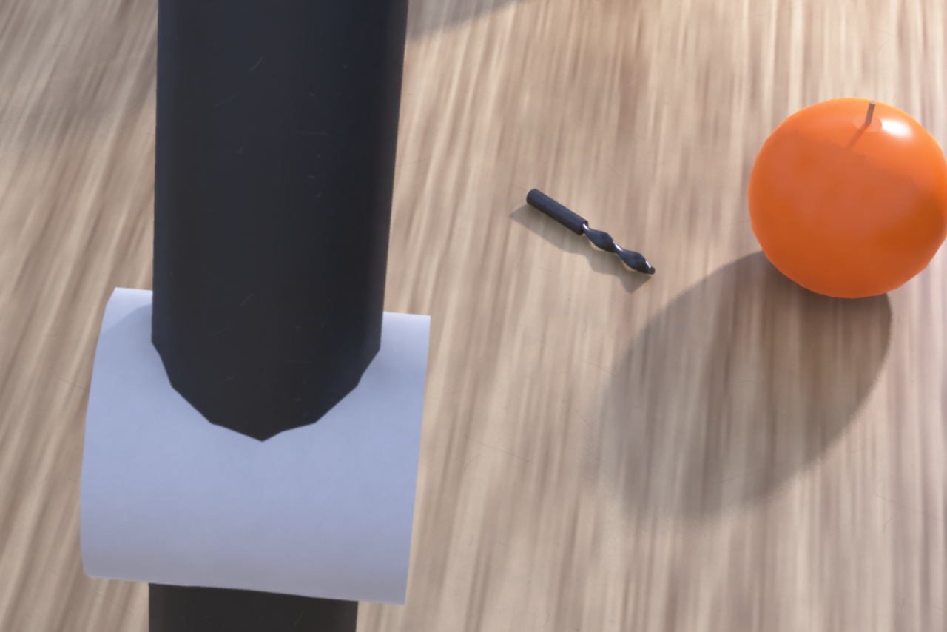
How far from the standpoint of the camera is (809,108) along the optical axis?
98.5 cm

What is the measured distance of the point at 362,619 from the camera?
2.796 feet

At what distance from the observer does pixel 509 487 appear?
90.7 centimetres

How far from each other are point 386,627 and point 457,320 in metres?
0.16

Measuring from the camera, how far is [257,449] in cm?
63.0

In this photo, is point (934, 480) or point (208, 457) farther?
point (934, 480)

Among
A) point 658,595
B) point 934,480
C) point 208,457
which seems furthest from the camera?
point 934,480

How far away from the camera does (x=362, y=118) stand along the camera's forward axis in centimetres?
58.8

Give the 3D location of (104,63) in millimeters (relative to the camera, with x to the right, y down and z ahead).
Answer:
(-162, -111, 1082)

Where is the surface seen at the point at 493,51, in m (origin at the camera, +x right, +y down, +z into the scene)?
(0.009, -0.120, 1.114)

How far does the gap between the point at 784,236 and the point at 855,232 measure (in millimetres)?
30

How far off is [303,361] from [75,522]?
28.2cm

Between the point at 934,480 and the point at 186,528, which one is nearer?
the point at 186,528

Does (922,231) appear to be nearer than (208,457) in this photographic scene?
No

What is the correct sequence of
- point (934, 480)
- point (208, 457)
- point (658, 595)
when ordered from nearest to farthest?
point (208, 457) < point (658, 595) < point (934, 480)

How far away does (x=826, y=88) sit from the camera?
3.655 feet

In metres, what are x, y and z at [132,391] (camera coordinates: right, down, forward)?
(-0.087, 0.019, 0.631)

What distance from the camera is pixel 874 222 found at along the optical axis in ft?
3.13

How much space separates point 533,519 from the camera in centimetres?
89.5

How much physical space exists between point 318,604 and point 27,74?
46.2cm

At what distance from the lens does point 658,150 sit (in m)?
1.07

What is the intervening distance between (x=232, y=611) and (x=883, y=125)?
406mm

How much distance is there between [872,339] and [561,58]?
0.22 m
